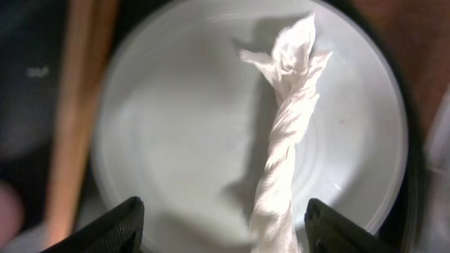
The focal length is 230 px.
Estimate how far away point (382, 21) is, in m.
0.148
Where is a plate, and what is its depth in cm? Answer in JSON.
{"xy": [188, 109], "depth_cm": 16.8}
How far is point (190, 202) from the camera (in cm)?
17.8
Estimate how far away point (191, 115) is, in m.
0.168
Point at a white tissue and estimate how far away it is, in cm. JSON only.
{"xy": [291, 69], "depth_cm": 14.9}
